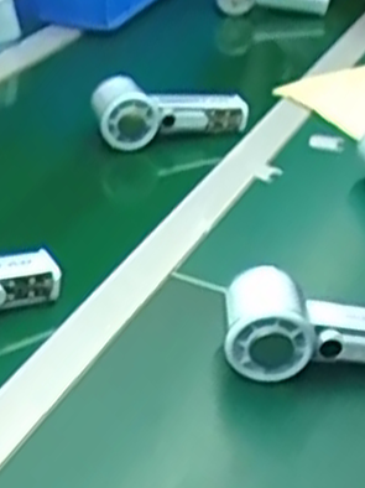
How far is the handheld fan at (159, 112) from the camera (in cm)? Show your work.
Edge pixels: (90, 102), (245, 128)
Physical size ~ 15.5 cm
Size in pixels = sqrt((245 - 90)**2 + (128 - 102)**2) = 157 px
Focal length ~ 920 px
Distance = focal length * physical size / size in pixels = 920 * 15.5 / 157 = 90.8 cm
